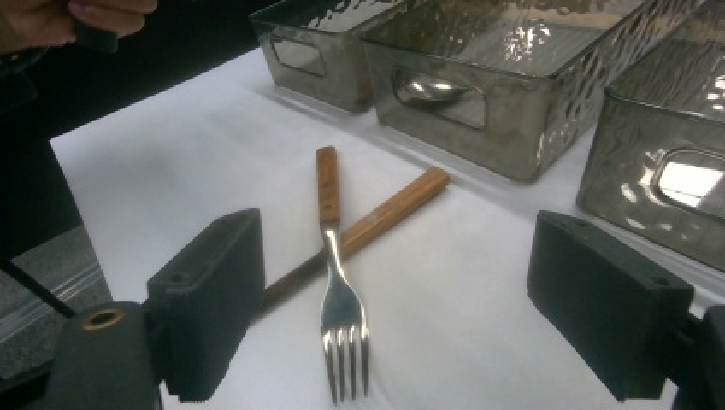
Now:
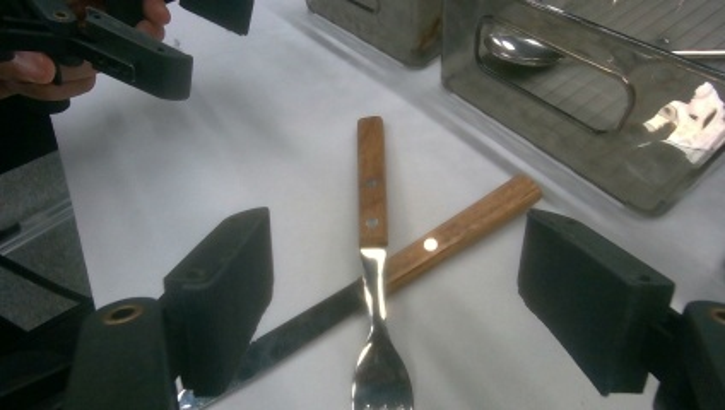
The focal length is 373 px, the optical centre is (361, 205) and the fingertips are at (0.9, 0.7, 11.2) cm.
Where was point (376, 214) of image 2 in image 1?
[331, 203]
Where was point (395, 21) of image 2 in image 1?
[339, 81]
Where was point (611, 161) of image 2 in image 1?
[495, 150]
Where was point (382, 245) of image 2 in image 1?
[336, 223]
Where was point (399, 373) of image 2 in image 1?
[353, 303]
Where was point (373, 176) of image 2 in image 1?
[328, 182]
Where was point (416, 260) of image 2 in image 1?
[362, 229]
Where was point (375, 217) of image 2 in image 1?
[330, 205]
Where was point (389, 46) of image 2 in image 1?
[337, 101]
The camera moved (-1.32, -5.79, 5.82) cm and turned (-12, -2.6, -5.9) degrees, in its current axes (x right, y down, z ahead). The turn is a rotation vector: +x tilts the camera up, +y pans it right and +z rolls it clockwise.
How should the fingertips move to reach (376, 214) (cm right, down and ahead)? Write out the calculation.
Match in image 1: (331, 203)
Lens distortion: small
Corrected for the turn = (331, 203) rotated by (12, 2.6, 5.9) degrees = (352, 122)
Shift in y = 122 - 214 = -92 px
Pixels from centre = 122 - 205 = -83 px
Depth = (focal length * move down - pixels from centre * move ahead) / shift = (373 * (-5.79) - (-83) * 5.82) / (-92) = (-2159.67 - (-483.06)) / (-92) = -1676.61 / (-92) = 18.2 cm
Right of the camera = (x - centre x) * depth / focal length = (376 - 361) * 18.2 / 373 = 0.7 cm
Down from the camera = (y - centre y) * depth / focal length = (214 - 205) * 18.2 / 373 = 0.4 cm
From the fingertips = (right, down, depth) - fingertips = (0.7, 0.4, 18.2) - (0.9, 0.7, 11.2) = (-0.2, -0.3, 7.0) cm
Between the fingers? no
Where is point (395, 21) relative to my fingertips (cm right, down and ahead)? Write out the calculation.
Match in image 1: (339, 81)
Lens distortion: small
Corrected for the turn = (339, 81) rotated by (12, 2.6, 5.9) degrees = (373, -14)
Shift in y = -14 - 21 = -35 px
Pixels from centre = -14 - 205 = -219 px
Depth = (focal length * move down - pixels from centre * move ahead) / shift = (373 * (-5.79) - (-219) * 5.82) / (-35) = (-2159.67 - (-1274.58)) / (-35) = -885.09 / (-35) = 25.3 cm
Right of the camera = (x - centre x) * depth / focal length = (395 - 361) * 25.3 / 373 = 2.3 cm
Down from the camera = (y - centre y) * depth / focal length = (21 - 205) * 25.3 / 373 = -12.5 cm
From the fingertips = (right, down, depth) - fingertips = (2.3, -12.5, 25.3) - (0.9, 0.7, 11.2) = (1.4, -13.2, 14.1) cm
Between the fingers? no
